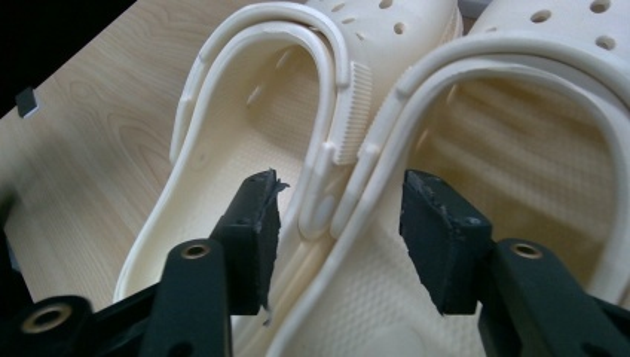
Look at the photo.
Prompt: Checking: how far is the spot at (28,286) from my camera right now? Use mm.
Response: Around 233 mm.

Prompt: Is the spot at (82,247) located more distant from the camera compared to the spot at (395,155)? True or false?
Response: True.

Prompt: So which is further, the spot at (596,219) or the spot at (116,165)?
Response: I think the spot at (116,165).

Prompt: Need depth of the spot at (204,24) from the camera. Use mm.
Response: Approximately 326 mm.

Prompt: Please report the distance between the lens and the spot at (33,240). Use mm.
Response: 254 mm or so.

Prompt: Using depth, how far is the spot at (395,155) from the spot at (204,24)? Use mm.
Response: Estimated: 299 mm.

